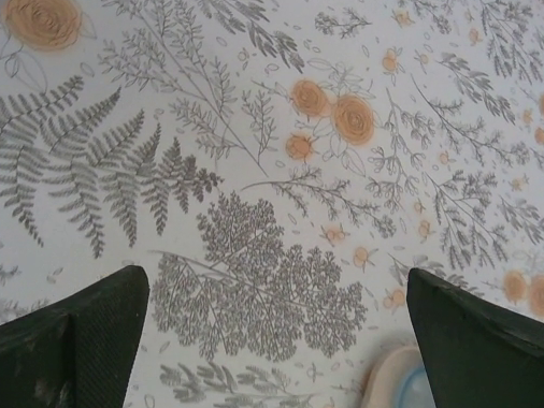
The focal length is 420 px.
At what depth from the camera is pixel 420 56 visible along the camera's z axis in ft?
1.225

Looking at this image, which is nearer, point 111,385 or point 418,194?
point 111,385

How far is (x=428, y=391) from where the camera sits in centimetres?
32.0

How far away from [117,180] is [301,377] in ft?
0.576

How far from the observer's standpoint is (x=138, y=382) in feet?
0.778

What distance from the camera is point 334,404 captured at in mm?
289

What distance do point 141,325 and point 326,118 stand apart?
22.5cm

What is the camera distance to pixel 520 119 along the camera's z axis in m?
0.423

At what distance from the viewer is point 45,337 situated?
0.274ft

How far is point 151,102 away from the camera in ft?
0.868

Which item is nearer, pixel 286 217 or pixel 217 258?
pixel 217 258

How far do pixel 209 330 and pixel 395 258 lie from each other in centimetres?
15.7

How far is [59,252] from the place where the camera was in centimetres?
23.0

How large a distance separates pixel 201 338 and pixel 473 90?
332 millimetres

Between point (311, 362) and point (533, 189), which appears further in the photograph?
point (533, 189)

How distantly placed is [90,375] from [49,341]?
0.076 ft

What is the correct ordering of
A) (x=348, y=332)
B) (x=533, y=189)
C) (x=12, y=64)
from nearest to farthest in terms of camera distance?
(x=12, y=64)
(x=348, y=332)
(x=533, y=189)

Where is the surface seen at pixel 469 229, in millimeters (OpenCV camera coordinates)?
(174, 22, 370)

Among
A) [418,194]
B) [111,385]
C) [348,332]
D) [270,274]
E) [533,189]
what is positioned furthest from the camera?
[533,189]

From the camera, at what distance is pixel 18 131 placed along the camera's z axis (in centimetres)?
23.1

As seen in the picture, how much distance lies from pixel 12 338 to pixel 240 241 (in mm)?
198

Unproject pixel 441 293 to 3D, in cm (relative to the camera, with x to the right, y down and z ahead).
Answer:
(4.8, 2.5, 11.7)

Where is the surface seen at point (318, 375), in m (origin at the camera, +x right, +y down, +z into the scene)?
(0.033, 0.119, 0.287)
